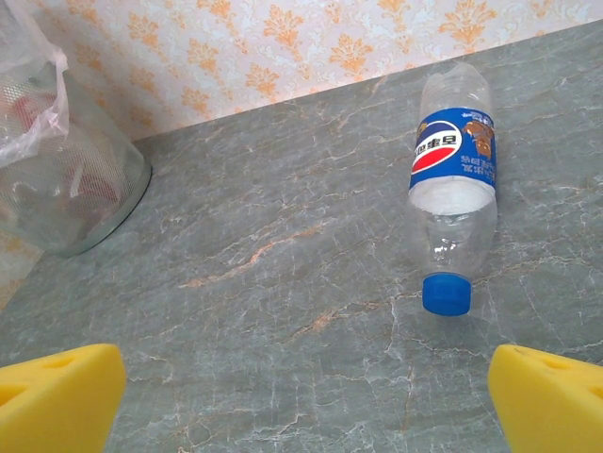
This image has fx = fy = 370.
Q1. Suppose I mirror this picture across its horizontal axis. Would the blue cap at 447,292 then appear on the right or left?
A1. Right.

Q2. From the camera's view, which way, left or right, would the gripper need to slide to meet the blue cap at 447,292?
A2. Right.

